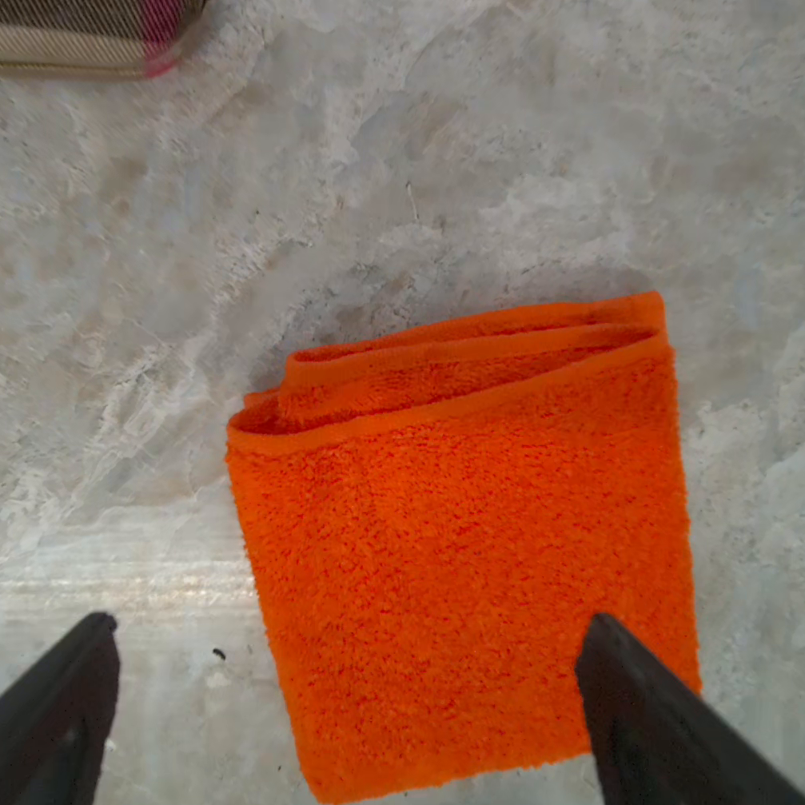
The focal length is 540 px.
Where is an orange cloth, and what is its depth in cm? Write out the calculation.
Location: (460, 485)
Edge pixels: (257, 589), (685, 505)
Size in the image = sqrt((685 - 257)^2 + (589 - 505)^2) = 436 px
Actual size: about 13.4 cm
Depth = focal length * actual size / size in the image = 540 * 13.4 / 436 = 16.6 cm
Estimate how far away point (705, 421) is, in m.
0.20
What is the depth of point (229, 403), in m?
0.18
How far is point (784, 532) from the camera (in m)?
0.20
